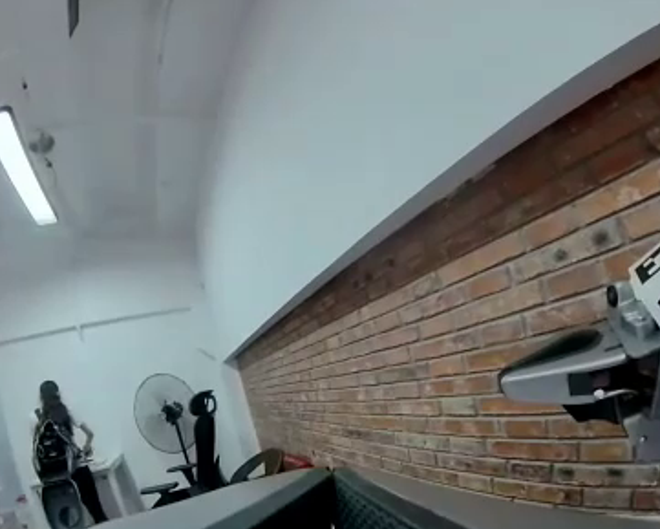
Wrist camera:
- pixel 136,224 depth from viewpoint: 2855 mm
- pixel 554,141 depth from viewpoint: 463 mm
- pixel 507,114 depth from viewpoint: 420 mm
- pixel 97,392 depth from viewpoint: 2106 mm
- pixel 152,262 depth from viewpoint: 2944 mm
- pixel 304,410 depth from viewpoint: 1472 mm
